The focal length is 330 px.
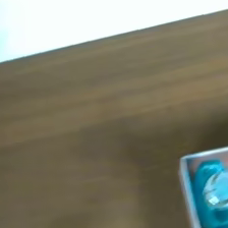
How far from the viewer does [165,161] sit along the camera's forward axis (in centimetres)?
48.3

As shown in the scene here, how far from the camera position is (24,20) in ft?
1.703

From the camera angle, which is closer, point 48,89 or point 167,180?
point 167,180

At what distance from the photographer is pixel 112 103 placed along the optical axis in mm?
530

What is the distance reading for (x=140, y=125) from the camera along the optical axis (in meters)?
0.509

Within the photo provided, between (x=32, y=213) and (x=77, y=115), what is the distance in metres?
0.162

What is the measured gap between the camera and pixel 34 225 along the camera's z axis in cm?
48.2

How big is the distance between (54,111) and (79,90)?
52 millimetres

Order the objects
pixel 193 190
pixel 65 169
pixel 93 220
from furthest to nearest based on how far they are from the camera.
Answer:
pixel 65 169 → pixel 93 220 → pixel 193 190

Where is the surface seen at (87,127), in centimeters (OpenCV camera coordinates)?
(-4.1, 2.2, 52.2)

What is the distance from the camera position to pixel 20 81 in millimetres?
574

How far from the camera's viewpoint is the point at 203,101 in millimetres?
506

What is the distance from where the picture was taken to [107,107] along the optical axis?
1.736 feet

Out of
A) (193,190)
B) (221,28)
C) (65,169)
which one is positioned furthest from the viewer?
(221,28)

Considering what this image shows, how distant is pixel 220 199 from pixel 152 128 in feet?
0.751

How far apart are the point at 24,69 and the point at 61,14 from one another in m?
0.121

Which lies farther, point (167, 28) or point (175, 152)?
point (167, 28)

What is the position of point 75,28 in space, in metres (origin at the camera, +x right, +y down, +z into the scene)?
(-0.060, -0.138, 0.550)

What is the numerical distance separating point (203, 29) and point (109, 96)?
0.193m

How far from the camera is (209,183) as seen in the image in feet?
0.956

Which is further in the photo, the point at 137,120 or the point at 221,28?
the point at 221,28

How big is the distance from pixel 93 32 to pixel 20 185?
0.275 meters

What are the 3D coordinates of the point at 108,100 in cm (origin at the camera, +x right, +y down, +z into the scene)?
(-0.8, -2.1, 53.3)
